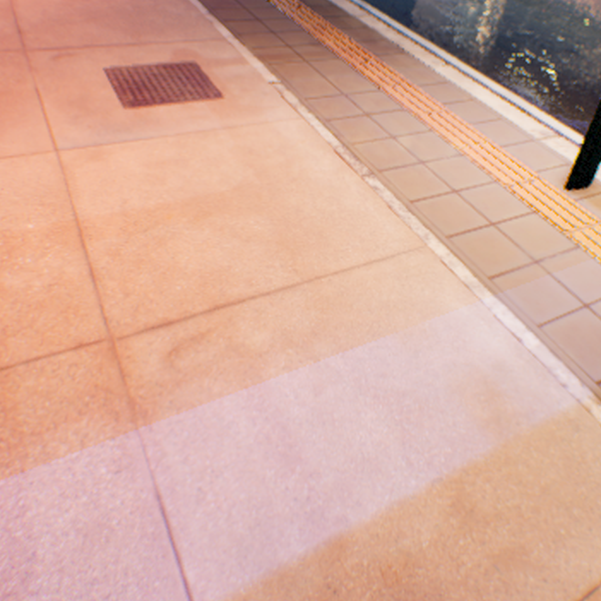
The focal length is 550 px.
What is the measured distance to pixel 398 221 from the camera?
2886 mm

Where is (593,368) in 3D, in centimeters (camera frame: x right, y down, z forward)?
(124, 28, 223)

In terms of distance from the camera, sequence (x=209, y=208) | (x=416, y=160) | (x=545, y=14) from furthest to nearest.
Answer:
(x=545, y=14)
(x=416, y=160)
(x=209, y=208)

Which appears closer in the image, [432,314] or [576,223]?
[432,314]

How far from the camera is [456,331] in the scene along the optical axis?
92.4 inches

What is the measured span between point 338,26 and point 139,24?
1836 millimetres

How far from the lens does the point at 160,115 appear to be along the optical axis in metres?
3.55

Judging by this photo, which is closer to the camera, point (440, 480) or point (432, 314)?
point (440, 480)

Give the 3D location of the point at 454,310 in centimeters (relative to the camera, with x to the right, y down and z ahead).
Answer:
(71, 4, 243)

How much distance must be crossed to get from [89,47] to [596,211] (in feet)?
12.7

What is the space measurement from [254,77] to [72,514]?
10.7 ft

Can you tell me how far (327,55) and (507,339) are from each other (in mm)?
3260

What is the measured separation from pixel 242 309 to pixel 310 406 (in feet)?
1.82

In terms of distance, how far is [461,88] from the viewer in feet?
14.0

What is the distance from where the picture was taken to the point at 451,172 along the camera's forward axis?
3.29 meters

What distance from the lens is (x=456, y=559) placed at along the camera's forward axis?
171 centimetres

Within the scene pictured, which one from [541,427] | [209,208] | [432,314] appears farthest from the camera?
[209,208]

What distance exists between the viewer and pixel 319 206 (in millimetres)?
2943

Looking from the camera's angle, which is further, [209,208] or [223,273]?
[209,208]

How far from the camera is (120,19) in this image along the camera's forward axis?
15.5ft

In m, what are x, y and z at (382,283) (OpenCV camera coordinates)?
(0.39, -0.09, 2.54)

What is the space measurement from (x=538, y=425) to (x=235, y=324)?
125cm

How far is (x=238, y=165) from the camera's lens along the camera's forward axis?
319cm
